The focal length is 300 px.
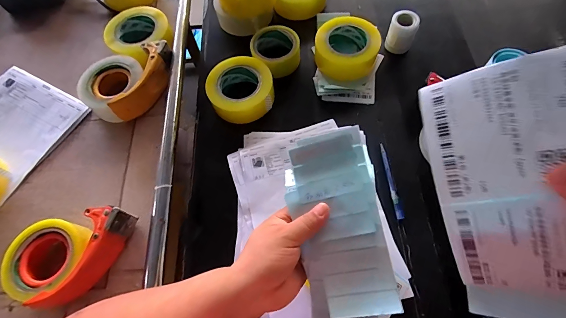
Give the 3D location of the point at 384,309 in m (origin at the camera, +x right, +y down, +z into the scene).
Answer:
(0.100, 0.149, 0.297)

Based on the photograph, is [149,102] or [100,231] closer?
[100,231]

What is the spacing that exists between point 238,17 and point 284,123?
257 mm

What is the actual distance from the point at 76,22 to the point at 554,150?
2.867 feet

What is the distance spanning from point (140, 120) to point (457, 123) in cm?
51.4

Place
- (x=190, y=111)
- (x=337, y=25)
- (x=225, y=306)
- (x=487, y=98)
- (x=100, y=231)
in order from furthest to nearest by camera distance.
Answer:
(x=190, y=111)
(x=337, y=25)
(x=100, y=231)
(x=225, y=306)
(x=487, y=98)

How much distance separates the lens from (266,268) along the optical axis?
0.961ft

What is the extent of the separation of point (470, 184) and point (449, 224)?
39 millimetres

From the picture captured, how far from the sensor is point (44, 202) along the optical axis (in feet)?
1.651

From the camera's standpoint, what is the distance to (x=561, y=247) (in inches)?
8.75

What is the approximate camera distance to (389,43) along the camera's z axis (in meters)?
0.603

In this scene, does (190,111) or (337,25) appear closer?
(337,25)

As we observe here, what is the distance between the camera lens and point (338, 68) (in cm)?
58.4

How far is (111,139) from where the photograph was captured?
0.542 metres

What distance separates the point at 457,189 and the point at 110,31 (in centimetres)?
65.2

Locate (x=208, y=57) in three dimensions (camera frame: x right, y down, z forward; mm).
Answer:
(-163, -222, 656)

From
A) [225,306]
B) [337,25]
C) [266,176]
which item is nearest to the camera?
[225,306]

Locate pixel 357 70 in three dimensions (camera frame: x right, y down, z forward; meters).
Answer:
(0.144, -0.172, 0.581)

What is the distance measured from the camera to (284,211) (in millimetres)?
342

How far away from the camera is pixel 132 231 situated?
0.459 m

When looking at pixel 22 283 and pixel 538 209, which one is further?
pixel 22 283

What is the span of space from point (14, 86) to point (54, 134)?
16.0 centimetres

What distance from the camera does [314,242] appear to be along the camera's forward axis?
0.324 metres
